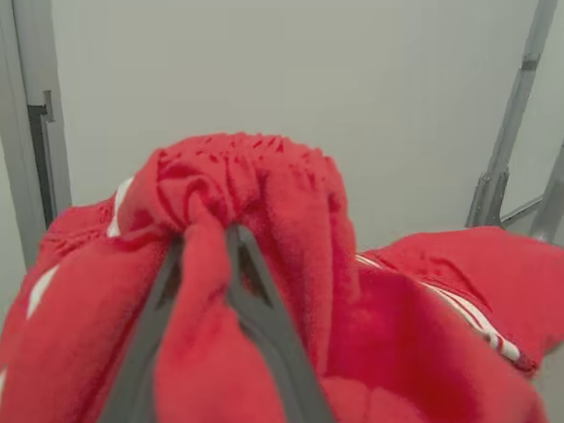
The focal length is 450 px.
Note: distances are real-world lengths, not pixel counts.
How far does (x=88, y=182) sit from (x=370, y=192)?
536 millimetres

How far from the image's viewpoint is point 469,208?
45.42 inches

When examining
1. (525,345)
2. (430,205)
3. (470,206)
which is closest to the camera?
(525,345)

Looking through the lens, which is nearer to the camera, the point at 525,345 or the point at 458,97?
the point at 525,345

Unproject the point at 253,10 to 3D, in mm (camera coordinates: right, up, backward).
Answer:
(-35, 255, -570)

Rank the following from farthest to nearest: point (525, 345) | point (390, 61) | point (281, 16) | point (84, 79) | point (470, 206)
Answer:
1. point (470, 206)
2. point (390, 61)
3. point (281, 16)
4. point (84, 79)
5. point (525, 345)

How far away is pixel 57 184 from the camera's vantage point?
488 mm

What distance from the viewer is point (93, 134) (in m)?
0.49

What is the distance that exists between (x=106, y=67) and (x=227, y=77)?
162 millimetres

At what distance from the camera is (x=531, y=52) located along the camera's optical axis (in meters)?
1.01

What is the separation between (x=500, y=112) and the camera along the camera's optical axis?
107.9 cm

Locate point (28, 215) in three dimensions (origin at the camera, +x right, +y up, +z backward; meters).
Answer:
(-0.283, -0.005, -0.474)

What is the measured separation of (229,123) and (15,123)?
0.27m

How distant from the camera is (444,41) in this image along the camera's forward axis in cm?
84.5

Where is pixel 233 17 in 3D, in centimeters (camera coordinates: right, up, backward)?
(-5.9, 24.0, -55.4)

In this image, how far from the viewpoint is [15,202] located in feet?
1.50

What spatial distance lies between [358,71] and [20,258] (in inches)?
22.03

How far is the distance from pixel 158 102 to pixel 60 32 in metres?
0.13

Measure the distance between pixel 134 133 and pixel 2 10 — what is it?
0.608 ft

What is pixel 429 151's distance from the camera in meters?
0.95

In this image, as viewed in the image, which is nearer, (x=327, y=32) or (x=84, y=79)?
(x=84, y=79)

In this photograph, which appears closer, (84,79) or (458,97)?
(84,79)

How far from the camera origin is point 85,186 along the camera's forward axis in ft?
1.67
